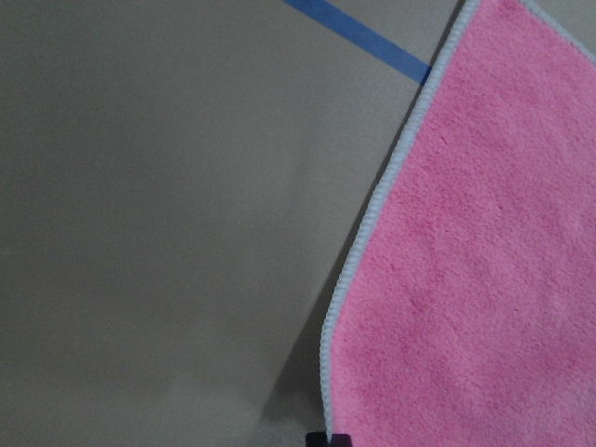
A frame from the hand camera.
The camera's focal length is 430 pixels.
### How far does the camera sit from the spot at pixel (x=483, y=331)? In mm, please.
202mm.

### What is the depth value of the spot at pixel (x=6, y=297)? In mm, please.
153mm.

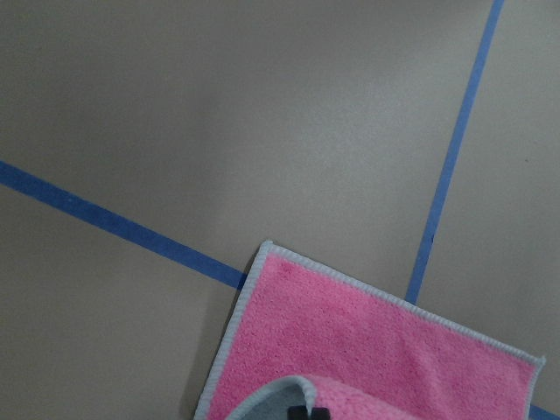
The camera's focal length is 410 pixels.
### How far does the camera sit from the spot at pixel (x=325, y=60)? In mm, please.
253mm.

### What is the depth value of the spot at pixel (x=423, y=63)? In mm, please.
279mm.

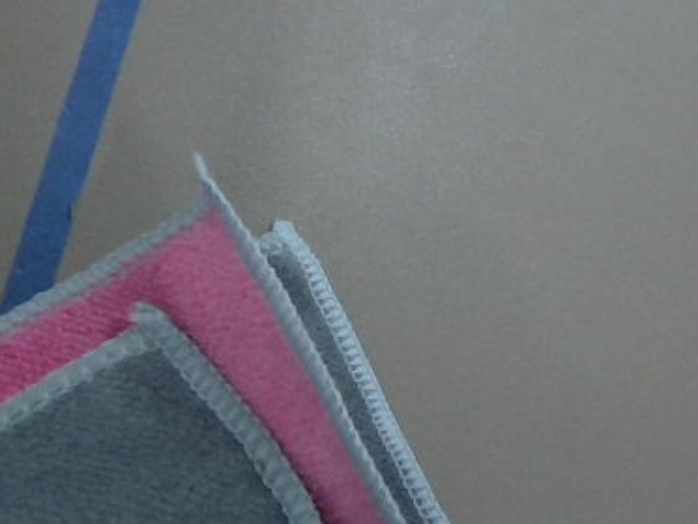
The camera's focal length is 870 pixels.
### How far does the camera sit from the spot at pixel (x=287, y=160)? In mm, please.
238mm.

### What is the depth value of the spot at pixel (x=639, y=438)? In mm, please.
259mm.

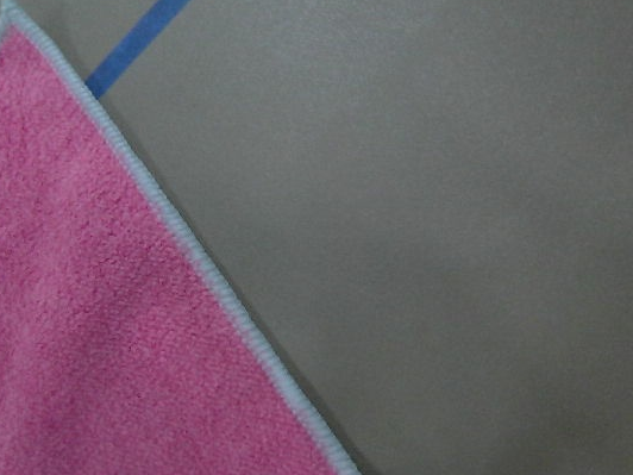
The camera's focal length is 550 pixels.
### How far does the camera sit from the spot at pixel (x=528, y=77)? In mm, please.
165mm.

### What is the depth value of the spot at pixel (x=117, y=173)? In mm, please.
198mm.

